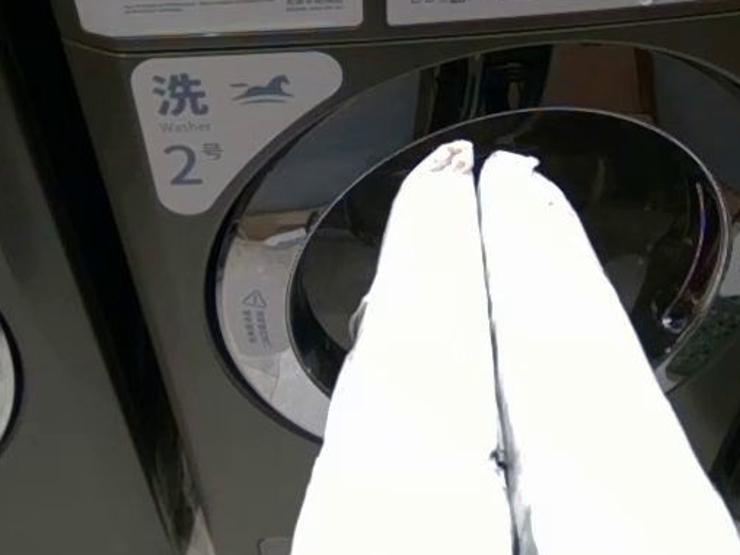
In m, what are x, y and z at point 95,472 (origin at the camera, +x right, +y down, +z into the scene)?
(-0.305, 0.216, 1.073)

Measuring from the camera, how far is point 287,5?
0.65 m

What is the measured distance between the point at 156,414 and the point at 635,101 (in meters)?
0.67

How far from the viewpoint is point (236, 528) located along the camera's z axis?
3.904ft

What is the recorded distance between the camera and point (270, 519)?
1.16 m

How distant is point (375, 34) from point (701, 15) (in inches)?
9.53

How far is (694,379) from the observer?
1.05 metres

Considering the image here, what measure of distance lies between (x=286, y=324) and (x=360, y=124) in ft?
0.77

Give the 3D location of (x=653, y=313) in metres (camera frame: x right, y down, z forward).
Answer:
(0.288, 0.036, 0.973)

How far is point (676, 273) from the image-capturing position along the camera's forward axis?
0.94 metres

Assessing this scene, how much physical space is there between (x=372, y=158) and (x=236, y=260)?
0.16 metres

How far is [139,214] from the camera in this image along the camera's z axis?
2.593 ft

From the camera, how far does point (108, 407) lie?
1015mm

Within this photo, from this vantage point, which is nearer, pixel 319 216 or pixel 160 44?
pixel 160 44

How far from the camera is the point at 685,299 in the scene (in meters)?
0.96

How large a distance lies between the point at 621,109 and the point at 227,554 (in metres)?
0.79

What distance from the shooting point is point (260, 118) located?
716 millimetres

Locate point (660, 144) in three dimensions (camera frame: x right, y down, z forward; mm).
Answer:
(245, -113, 802)

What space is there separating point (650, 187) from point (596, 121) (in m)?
0.10
